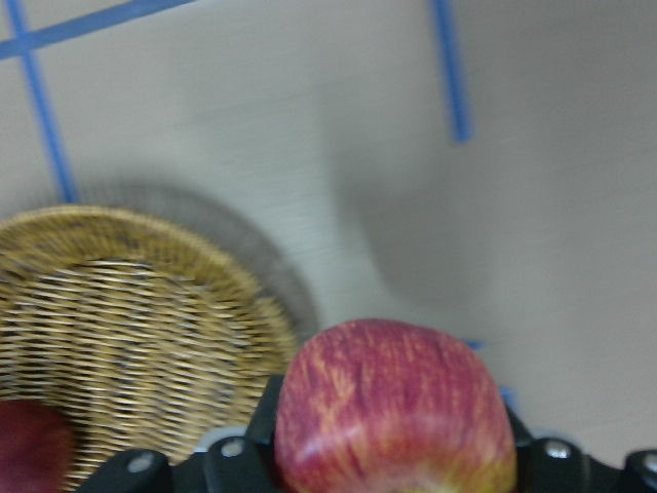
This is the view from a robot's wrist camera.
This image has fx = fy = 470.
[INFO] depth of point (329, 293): 29.0 cm.
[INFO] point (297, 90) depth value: 27.4 cm.
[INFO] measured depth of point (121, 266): 28.2 cm.
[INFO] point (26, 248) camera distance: 27.7 cm.
